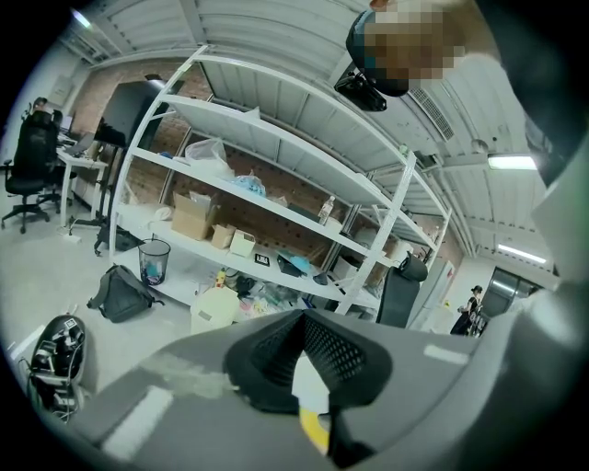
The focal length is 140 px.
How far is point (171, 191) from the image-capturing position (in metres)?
1.107

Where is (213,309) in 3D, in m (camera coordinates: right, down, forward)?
(-0.434, 0.367, 0.606)

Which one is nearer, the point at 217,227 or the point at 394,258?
the point at 217,227

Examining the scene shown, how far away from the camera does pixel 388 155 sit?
927mm

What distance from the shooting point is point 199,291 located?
2.918 feet

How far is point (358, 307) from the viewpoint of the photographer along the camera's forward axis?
3.978ft

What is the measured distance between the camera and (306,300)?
4.516 feet

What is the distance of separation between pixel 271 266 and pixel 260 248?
1.003 feet

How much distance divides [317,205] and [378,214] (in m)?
0.624

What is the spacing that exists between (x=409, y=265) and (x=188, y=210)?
4.579 feet

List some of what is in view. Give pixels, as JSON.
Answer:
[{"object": "black bag", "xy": [124, 292]}, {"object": "corn cob", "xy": [315, 429]}, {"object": "waste bin", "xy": [154, 259]}]

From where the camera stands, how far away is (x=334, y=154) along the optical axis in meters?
1.276

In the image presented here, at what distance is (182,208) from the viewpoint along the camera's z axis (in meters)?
0.692

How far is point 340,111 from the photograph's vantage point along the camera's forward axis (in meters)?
0.711

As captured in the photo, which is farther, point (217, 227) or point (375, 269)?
point (375, 269)

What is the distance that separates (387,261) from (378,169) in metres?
0.898

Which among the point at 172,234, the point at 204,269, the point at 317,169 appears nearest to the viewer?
the point at 172,234

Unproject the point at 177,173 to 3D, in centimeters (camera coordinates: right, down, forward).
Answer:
(-121.9, -66.4, 107.3)
